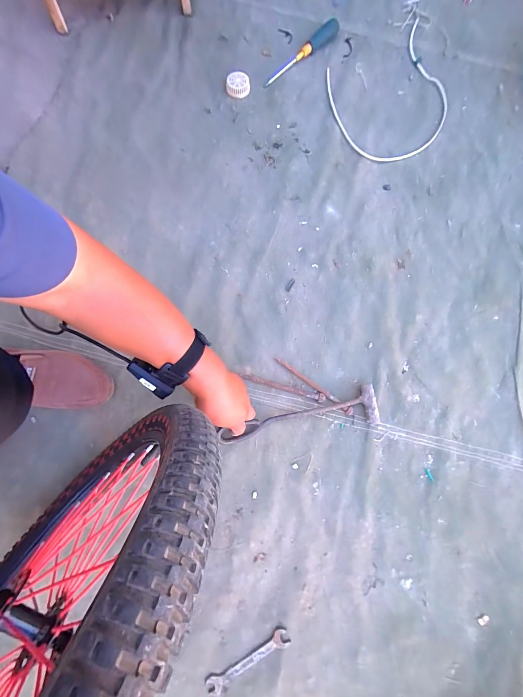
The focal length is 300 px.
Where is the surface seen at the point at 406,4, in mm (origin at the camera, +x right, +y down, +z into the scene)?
(318, -756, 656)

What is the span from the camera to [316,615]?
0.503 metres

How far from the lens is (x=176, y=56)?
29.34 inches

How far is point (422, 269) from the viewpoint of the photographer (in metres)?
0.617

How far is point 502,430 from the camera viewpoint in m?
0.564

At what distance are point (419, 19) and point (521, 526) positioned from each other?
105.3cm

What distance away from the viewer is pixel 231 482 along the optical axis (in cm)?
54.2

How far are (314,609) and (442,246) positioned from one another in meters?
0.721

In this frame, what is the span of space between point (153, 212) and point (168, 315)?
15.05 inches

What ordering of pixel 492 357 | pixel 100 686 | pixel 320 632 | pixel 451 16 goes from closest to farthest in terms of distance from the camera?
pixel 100 686
pixel 320 632
pixel 492 357
pixel 451 16

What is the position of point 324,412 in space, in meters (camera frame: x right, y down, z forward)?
(0.120, 0.121, 0.566)

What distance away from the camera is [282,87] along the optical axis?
71.8cm

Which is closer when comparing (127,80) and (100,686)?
(100,686)

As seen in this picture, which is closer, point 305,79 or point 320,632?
point 320,632

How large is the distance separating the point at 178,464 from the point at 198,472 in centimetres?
1.7

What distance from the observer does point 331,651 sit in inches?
19.35

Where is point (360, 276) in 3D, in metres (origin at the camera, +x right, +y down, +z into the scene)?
(0.203, -0.149, 0.616)

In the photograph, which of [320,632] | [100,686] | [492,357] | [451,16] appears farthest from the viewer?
[451,16]

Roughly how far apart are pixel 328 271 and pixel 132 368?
16.61 inches

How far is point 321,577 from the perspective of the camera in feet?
1.700

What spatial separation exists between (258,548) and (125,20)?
1229 millimetres

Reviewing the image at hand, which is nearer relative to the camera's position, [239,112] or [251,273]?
[251,273]

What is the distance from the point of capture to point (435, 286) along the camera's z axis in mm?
611
